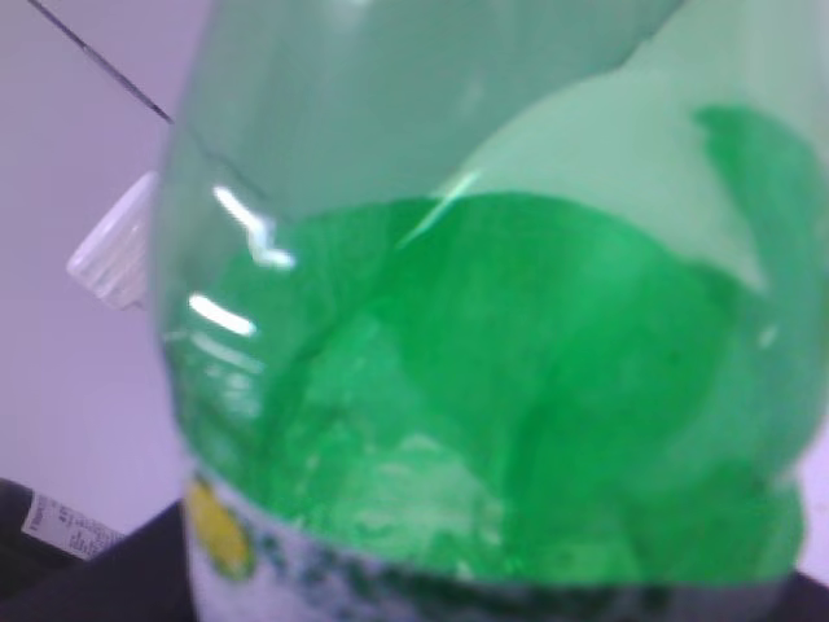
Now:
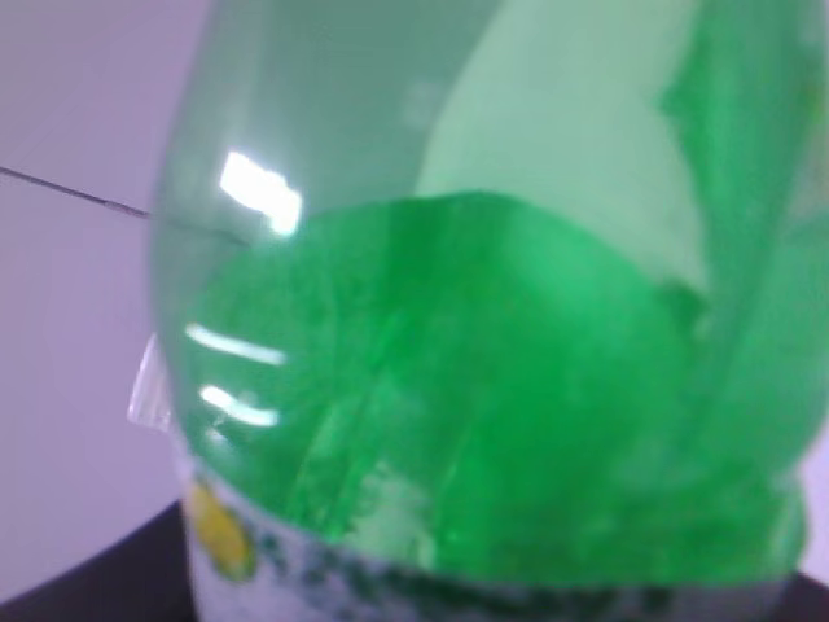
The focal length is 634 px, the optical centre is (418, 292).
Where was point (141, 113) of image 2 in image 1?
out of view
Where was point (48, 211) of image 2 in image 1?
[18, 26]
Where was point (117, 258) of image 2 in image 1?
[70, 105]
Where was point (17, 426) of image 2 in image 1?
out of view
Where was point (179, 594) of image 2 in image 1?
on the gripper
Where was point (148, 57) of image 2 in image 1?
out of view
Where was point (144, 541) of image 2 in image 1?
on the gripper
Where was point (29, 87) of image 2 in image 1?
out of view
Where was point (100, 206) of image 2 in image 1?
[75, 45]
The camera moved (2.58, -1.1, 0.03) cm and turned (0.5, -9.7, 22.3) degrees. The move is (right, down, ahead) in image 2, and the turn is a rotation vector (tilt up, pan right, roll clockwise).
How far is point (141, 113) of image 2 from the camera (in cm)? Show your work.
In image 1: out of view, so can't triangulate
Estimated depth ≈ 36.9 cm
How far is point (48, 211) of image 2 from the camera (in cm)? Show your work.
In image 1: (18, 26)
Lens distortion: small
Corrected for the turn = (18, 26) rotated by (-0.5, 9.7, -22.3) degrees = (93, 192)
Disparity in x = 93 - 48 = 45 px
Pixels from centre = 93 - 418 = -325 px
Depth = (focal length * move right - pixels from centre * move ahead) / disparity = (634 * 2.58 - (-325) * 0.03) / 45 = (1635.72 - (-9.75)) / 45 = 1645.47 / 45 = 36.6 cm
